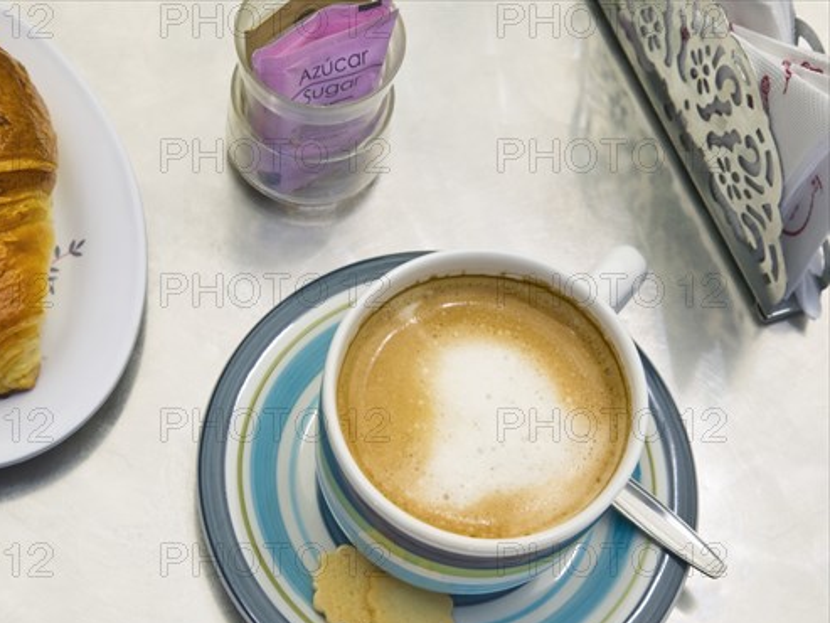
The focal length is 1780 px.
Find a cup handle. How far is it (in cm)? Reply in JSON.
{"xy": [620, 275], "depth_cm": 53.8}
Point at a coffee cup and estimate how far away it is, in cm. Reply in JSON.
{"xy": [482, 416], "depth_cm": 51.4}
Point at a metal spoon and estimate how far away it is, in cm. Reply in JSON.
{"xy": [667, 529], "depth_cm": 53.9}
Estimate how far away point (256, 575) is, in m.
0.534
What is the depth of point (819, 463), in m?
0.617
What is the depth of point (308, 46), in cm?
57.7
